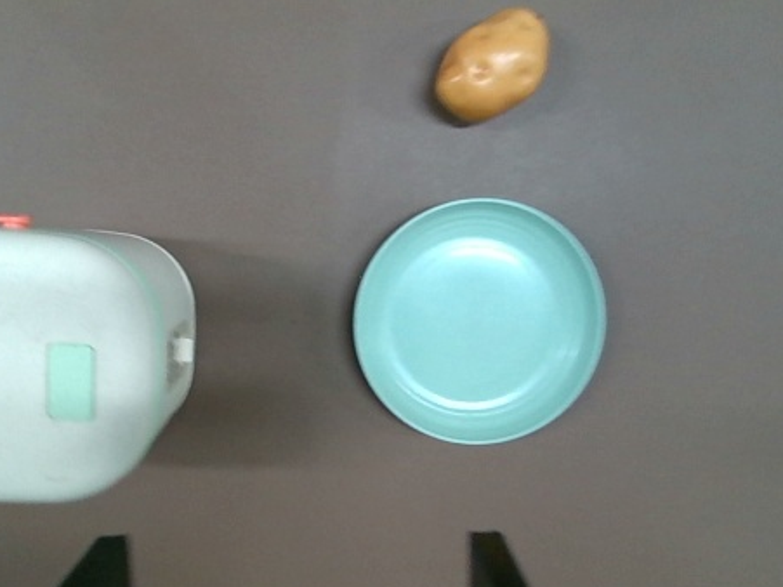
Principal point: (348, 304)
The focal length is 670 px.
Q: What is the 3D position of the rice cooker relative to the camera, given as x, y, z in inches with axes x right, y down, z forward?
A: [-7.6, 1.3, 14.6]
Q: Identify the brown potato and give its position relative to the camera as x, y, z in inches, using the axes x right, y down, z forward.
A: [4.1, -6.7, 18.8]
